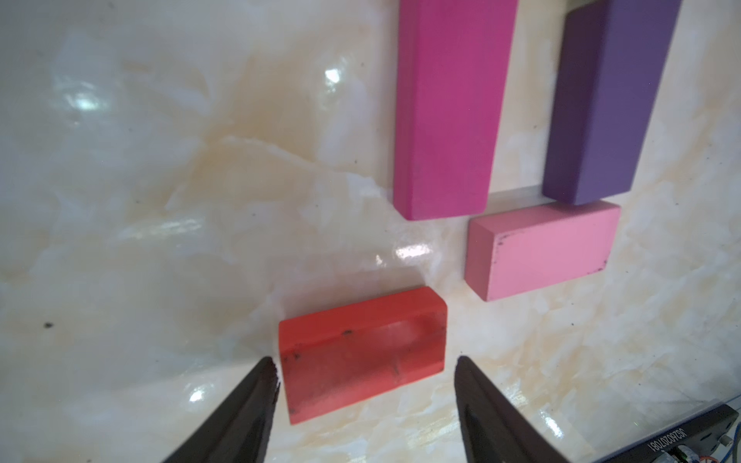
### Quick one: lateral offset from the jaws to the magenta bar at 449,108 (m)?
For the magenta bar at 449,108: 0.02 meters right.

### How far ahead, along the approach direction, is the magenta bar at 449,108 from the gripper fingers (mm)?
Roughly 14 millimeters ahead of the tips.

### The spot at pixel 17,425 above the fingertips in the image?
No.

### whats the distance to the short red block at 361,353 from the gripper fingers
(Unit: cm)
1 centimeter, roughly.

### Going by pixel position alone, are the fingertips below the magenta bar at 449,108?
Yes.

